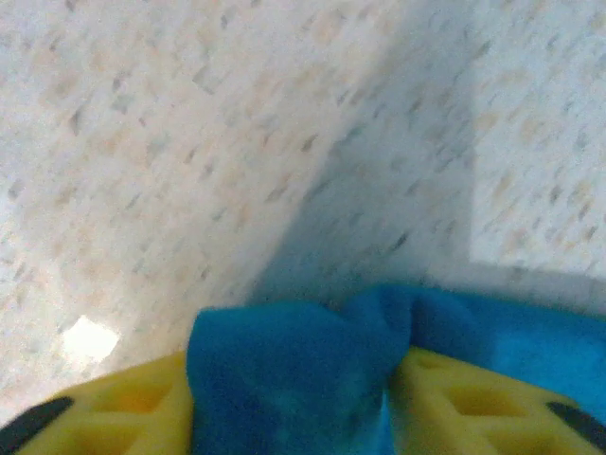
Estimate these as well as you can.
Prompt: Distance from the spot at (4, 341) to the spot at (310, 316) (cm)?
Response: 7.5 centimeters

Prompt: 18 centimeters — is the spot at (310, 316) closer than that to the camera?
Response: yep

Prompt: what depth is the spot at (69, 17) at
In cm, please.
Response: 7.3 centimeters

Prompt: How far does the spot at (323, 193) sit from the spot at (151, 182) (cm)?
Response: 3.9 centimeters

